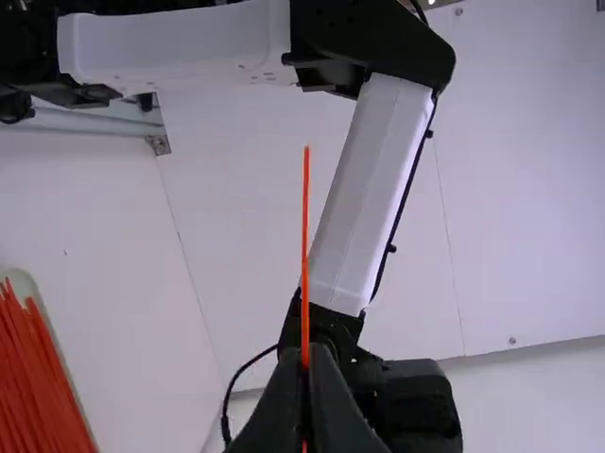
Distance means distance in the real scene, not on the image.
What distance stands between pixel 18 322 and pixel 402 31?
484 mm

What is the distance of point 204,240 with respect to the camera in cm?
85.9

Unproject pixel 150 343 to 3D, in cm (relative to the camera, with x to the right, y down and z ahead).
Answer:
(-27.7, 20.3, 66.8)

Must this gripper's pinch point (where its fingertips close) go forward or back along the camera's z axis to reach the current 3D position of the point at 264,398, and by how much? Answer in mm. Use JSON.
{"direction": "back", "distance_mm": 28}

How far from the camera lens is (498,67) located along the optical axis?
2.428 ft

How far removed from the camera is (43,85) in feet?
0.998

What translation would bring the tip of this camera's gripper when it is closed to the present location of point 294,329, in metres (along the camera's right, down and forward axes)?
(-0.008, 0.039, 0.182)

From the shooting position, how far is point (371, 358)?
0.317 metres

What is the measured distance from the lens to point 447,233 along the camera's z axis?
0.815 metres

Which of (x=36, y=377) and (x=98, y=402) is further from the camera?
(x=98, y=402)

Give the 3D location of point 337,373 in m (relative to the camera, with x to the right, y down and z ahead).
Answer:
(0.007, 0.029, 0.076)

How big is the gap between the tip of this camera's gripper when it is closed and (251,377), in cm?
91.3

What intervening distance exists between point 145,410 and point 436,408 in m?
0.522

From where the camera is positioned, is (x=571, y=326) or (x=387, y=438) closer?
(x=387, y=438)

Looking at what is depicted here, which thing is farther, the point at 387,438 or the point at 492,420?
the point at 492,420

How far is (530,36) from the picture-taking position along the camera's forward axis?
28.58 inches

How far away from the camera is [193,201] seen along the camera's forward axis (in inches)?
33.12

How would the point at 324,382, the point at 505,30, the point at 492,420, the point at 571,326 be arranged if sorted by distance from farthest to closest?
the point at 571,326
the point at 492,420
the point at 505,30
the point at 324,382

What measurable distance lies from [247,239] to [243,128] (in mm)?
245

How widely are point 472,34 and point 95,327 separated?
855 millimetres

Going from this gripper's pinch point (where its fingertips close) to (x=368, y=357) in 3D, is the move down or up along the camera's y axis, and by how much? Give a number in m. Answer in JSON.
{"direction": "down", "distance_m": 0.074}

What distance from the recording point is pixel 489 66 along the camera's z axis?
2.431 feet

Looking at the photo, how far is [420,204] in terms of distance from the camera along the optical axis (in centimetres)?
80.5

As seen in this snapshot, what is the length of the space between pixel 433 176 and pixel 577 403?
563mm

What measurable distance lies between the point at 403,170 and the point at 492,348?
769 millimetres

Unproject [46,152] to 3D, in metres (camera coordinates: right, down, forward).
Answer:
(-0.356, -0.109, 0.508)

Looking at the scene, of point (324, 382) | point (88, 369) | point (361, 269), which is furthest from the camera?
point (88, 369)
